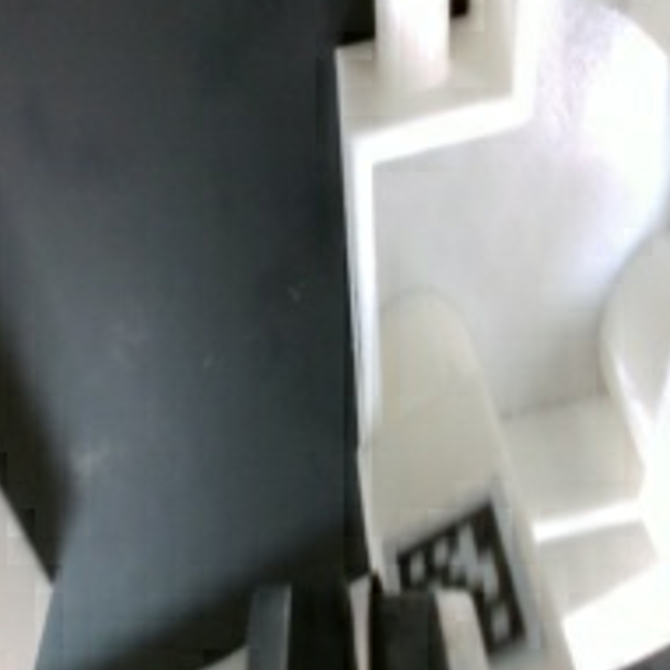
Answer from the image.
The tagged post at (450,527) sits 4.4 in from the camera.
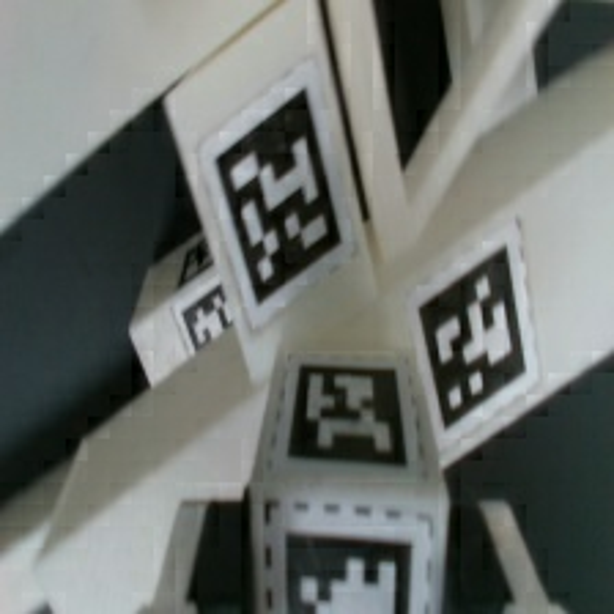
Pixel (130,174) sits 7.3 in from the camera.
